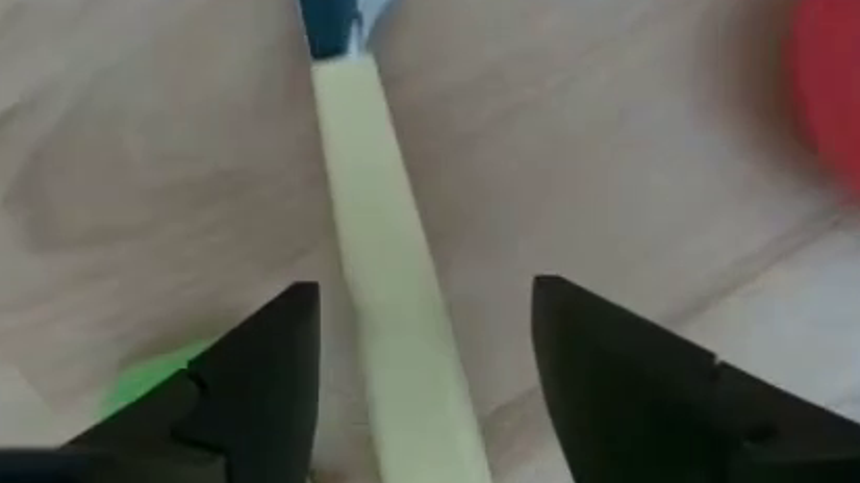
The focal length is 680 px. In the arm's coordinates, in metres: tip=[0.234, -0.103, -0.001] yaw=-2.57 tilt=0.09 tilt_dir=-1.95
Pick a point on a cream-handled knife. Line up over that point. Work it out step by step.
Cream-handled knife: pixel (373, 252)
Spot straight below the gripper: (420, 301)
Offset right in the picture: about -0.007 m
Offset up in the picture: about 0.008 m
Picture right, in the arm's axes = (cos(yaw), sin(yaw)) = (cos(-2.57), sin(-2.57)) = (-0.841, -0.541)
Picture up, in the arm's axes = (-sin(yaw), cos(yaw)) = (0.541, -0.841)
Move = offset right * picture right + offset up * picture up = -0.007 * (-0.841, -0.541) + 0.008 * (0.541, -0.841) = (0.010, -0.003) m
New position = tip + move = (0.234, -0.103) + (0.010, -0.003) = (0.244, -0.106) m
Length of the move = sqrt(0.010^2 + (-0.003)^2) = 0.010 m
Lined up before moving (within 0.02 m)? 0.010 < 0.02, so yes
